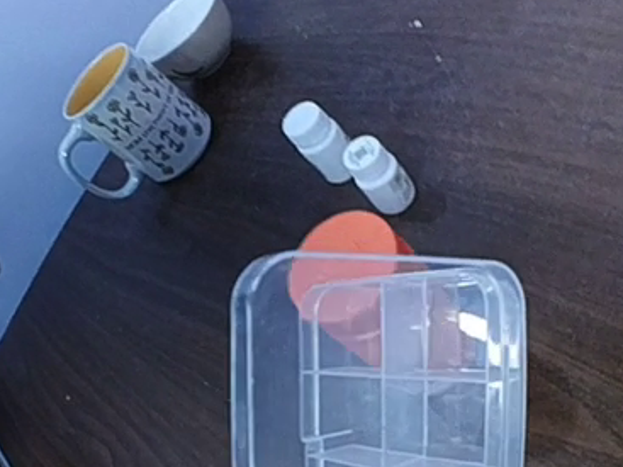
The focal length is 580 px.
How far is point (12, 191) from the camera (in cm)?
67.8
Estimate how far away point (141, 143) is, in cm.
49.8
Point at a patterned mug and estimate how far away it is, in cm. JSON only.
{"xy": [124, 104], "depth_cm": 46.5}
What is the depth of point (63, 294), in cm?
60.1
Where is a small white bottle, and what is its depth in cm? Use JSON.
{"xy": [309, 128], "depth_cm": 36.0}
